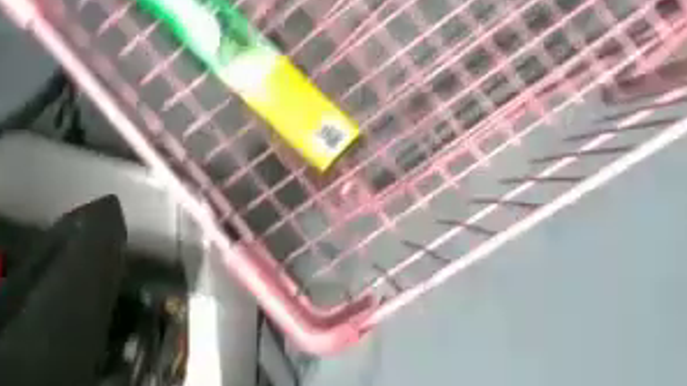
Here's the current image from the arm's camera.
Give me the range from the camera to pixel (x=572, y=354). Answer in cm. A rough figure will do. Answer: 112 centimetres
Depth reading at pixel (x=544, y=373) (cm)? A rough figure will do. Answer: 112 centimetres
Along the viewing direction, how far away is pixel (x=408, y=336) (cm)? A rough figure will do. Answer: 112 centimetres
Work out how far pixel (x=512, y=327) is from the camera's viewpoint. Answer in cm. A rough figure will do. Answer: 111 centimetres
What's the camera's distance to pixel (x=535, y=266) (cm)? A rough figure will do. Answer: 110 centimetres
